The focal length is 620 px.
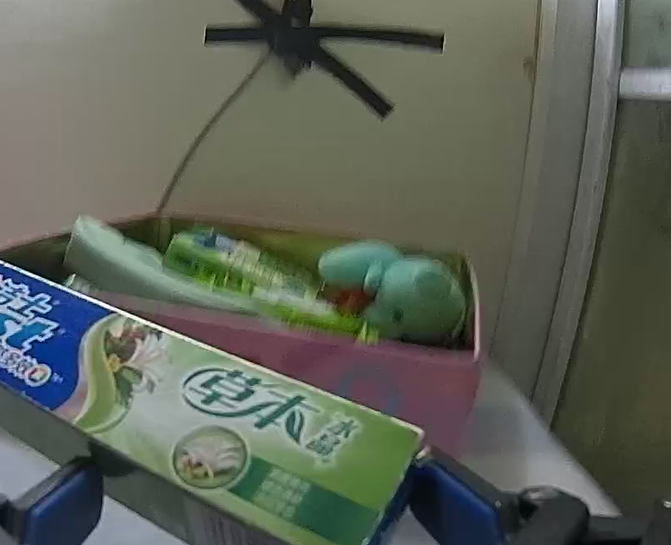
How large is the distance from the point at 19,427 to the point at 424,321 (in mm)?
347

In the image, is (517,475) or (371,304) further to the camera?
(371,304)

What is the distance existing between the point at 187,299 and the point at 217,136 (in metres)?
0.309

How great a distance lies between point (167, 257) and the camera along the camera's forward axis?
1.628 ft

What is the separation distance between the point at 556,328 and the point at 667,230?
198 millimetres

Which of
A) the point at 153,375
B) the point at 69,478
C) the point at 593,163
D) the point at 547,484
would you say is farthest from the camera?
the point at 593,163

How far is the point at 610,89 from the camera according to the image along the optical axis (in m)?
0.540

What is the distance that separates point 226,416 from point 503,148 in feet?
1.884

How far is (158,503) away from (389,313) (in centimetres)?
36.5

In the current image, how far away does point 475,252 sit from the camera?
2.157 feet

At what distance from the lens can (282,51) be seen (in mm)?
591

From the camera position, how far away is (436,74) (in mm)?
612

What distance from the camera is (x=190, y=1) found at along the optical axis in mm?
575

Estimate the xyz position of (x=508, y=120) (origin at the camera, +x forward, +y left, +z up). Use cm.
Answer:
(62.9, -18.6, 16.3)

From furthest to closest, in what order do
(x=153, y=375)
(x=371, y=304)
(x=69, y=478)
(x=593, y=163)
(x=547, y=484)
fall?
(x=593, y=163) → (x=371, y=304) → (x=547, y=484) → (x=153, y=375) → (x=69, y=478)

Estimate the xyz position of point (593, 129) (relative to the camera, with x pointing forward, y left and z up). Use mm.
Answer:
(570, -261, 145)

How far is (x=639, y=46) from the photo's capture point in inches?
19.71

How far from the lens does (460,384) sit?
26.6 centimetres

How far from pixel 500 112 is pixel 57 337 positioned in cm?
56.8

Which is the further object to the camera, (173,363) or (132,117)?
(132,117)

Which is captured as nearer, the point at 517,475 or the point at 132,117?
the point at 517,475

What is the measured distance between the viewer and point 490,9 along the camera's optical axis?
60.0 cm

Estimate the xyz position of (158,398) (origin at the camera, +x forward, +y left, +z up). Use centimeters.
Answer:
(12.6, 3.8, -2.7)
